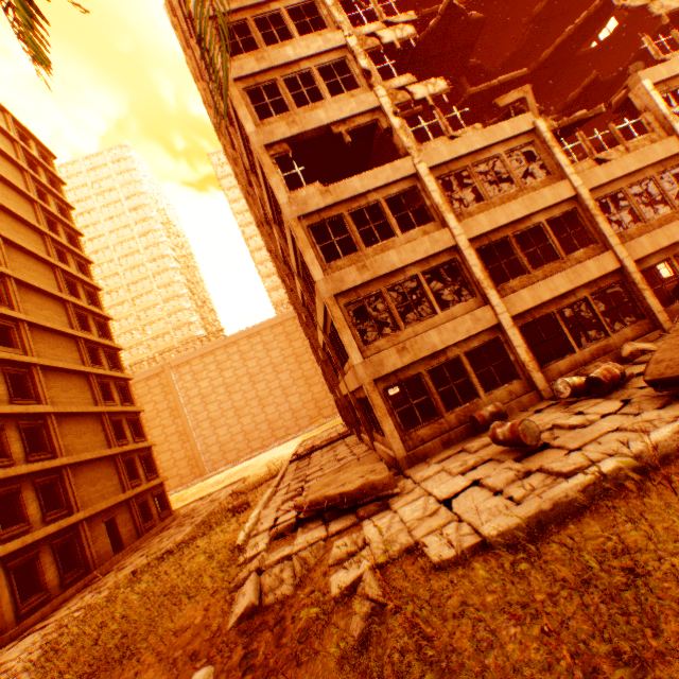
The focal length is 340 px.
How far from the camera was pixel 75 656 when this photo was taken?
28.2 ft

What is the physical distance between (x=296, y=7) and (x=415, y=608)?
19.1 metres

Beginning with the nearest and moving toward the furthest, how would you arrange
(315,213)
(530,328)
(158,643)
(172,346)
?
(158,643) → (315,213) → (530,328) → (172,346)

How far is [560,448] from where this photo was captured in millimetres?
6613

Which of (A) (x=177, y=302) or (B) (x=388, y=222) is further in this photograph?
(A) (x=177, y=302)

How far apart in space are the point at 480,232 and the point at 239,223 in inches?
2623

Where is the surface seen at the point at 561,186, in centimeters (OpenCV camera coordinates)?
(804, -554, 1227)

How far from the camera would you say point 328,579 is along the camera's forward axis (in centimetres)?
624

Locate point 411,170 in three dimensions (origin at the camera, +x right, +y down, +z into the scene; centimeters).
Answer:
(255, -602, 1208)

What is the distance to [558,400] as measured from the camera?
10.5 meters

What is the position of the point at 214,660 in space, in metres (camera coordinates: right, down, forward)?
(-2.28, 5.88, 6.22)

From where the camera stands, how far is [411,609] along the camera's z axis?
3945 millimetres

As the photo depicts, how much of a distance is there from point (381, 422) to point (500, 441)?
3.63 meters

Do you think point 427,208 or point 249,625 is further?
point 427,208

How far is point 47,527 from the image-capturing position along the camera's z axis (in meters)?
16.1

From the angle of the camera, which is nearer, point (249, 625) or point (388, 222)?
point (249, 625)

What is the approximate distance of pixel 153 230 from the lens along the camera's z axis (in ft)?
225

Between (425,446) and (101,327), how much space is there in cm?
3153

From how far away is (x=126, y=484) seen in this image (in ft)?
77.0

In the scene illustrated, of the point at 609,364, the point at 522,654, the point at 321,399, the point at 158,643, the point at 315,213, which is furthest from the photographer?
the point at 321,399

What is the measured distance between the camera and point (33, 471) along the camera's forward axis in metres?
16.7

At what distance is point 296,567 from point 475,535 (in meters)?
4.30

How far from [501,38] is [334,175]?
791 inches
